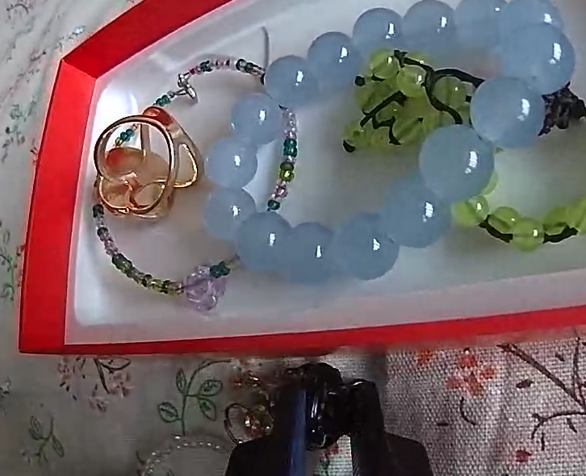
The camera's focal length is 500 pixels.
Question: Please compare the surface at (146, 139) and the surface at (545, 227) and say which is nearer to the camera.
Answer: surface at (545, 227)

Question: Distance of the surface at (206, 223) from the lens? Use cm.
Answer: 10.9

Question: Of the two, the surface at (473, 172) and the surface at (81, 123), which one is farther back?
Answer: surface at (81, 123)

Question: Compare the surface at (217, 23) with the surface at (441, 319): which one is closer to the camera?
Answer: surface at (441, 319)

